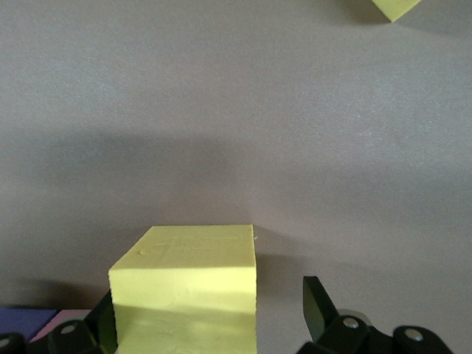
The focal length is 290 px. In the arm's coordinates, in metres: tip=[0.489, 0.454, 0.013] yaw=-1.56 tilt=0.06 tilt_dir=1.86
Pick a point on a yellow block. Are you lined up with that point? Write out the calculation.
Yellow block: pixel (189, 287)
Where the gripper would land: (219, 282)
Error right in the image ≈ -0.005 m
Error up in the image ≈ 0.023 m
Image right, in the arm's axes = (cos(yaw), sin(yaw)) = (cos(-1.56), sin(-1.56)) = (0.011, -1.000)
Image up, in the arm's axes = (-sin(yaw), cos(yaw)) = (1.000, 0.011)
Move = error right × image right + error up × image up = -0.005 × (0.011, -1.000) + 0.023 × (1.000, 0.011) = (0.023, 0.005) m
Target = tip + move = (0.489, 0.454) + (0.023, 0.005) = (0.512, 0.459) m
Distance to move = √(0.023² + 0.005²) = 0.024 m
Lined up (within 0.02 m)? 0.024 ≥ 0.02, so no
